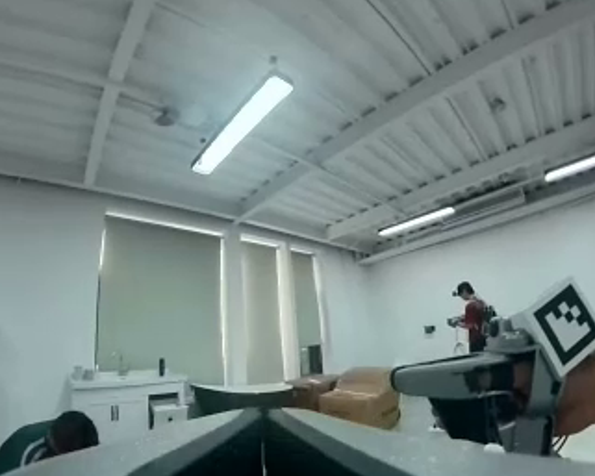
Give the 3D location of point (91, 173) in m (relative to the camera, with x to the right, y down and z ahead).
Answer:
(-1.974, -0.690, 2.303)

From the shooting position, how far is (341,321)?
15.899 ft

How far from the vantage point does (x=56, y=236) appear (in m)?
2.284

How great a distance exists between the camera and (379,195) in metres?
3.946

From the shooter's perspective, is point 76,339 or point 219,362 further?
point 219,362

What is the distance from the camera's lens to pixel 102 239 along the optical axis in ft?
8.676

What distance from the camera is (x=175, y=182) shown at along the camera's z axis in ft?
10.077

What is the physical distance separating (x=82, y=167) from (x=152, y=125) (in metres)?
1.042

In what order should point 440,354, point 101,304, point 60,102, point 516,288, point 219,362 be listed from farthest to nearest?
point 440,354, point 516,288, point 219,362, point 101,304, point 60,102

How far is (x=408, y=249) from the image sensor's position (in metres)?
4.988

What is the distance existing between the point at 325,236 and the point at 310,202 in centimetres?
103.4

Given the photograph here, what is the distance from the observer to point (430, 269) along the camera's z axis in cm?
489.6

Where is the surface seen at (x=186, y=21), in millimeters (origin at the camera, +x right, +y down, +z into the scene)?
(-634, -1358, 1441)

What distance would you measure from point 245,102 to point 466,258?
14.525 ft

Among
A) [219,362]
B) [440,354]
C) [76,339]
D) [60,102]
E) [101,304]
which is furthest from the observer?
[440,354]

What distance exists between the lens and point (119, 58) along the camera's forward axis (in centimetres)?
137.7

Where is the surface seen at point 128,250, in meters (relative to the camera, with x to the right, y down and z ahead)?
(-1.919, 0.114, 2.855)

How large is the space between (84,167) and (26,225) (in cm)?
84.9

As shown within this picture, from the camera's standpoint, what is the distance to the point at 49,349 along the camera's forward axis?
6.269 feet

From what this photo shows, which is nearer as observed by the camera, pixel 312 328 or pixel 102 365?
pixel 102 365

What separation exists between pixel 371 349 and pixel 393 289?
48.40 inches

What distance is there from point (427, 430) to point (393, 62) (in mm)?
3428

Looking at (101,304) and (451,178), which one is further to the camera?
(451,178)
